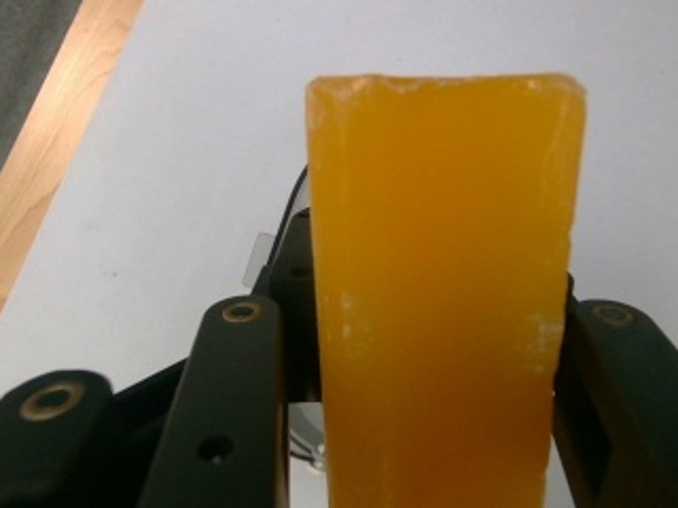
Give the depth of the translucent orange block at [448, 297] relative to the camera.
Options: 7cm | 65cm | 15cm | 31cm
Answer:
7cm
Check whether the point at [149, 307] lies at a greater depth than the point at [75, 130].
Options: Yes | No
Answer:
No
Please determine how far apart the translucent orange block at [448, 297] and the point at [32, 214] are.
Options: 67cm | 100cm | 30cm | 45cm
Answer:
30cm
Is the gap between the camera and the point at [126, 424] smaller than 13cm?
Options: No | Yes
Answer:
Yes
Who's farther from the camera here, the point at [456, 159] or the point at [32, 214]?
Options: the point at [32, 214] | the point at [456, 159]
Answer:
the point at [32, 214]
Is the point at [3, 386] at less than 46cm from the camera?
Options: Yes | No
Answer:
Yes
How much is the distance from the point at [113, 257] to the point at [456, 159]?
Options: 23cm | 11cm
Answer:
23cm
